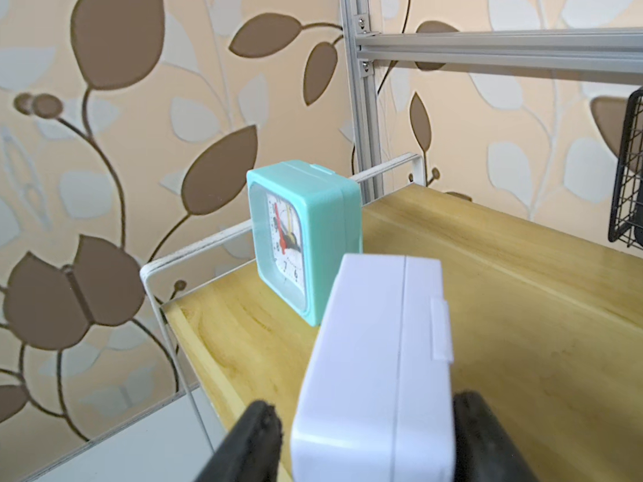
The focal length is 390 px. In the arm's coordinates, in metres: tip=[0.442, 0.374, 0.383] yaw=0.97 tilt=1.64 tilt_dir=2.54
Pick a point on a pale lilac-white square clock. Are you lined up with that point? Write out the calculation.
Pale lilac-white square clock: pixel (384, 341)
Going straight down, the gripper lands at: (361, 423)
Gap right in the picture ≈ 0.007 m
Gap up in the picture ≈ 0.004 m
Picture right, in the arm's axes = (cos(yaw), sin(yaw)) = (cos(0.97), sin(0.97)) = (0.565, 0.825)
Picture up, in the arm's axes = (-sin(yaw), cos(yaw)) = (-0.825, 0.565)
Move = gap right × picture right + gap up × picture up = 0.007 × (0.565, 0.825) + 0.004 × (-0.825, 0.565) = (0.001, 0.008) m
New position = tip + move = (0.442, 0.374) + (0.001, 0.008) = (0.443, 0.382) m
Distance to move = √(0.001² + 0.008²) = 0.008 m
Lined up (within 0.02 m)? 0.008 < 0.02, so yes
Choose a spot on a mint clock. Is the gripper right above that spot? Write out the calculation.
Mint clock: pixel (304, 233)
Going straight down, the gripper lands at: (361, 423)
Gap right in the picture ≈ -0.024 m
Gap up in the picture ≈ 0.082 m
Picture right, in the arm's axes = (cos(yaw), sin(yaw)) = (cos(0.97), sin(0.97)) = (0.565, 0.825)
Picture up, in the arm's axes = (-sin(yaw), cos(yaw)) = (-0.825, 0.565)
Move = gap right × picture right + gap up × picture up = -0.024 × (0.565, 0.825) + 0.082 × (-0.825, 0.565) = (-0.081, 0.027) m
New position = tip + move = (0.442, 0.374) + (-0.081, 0.027) = (0.361, 0.401) m
Distance to move = √((-0.081)² + 0.027²) = 0.085 m
Lined up (within 0.02 m)? 0.085 ≥ 0.02, so no
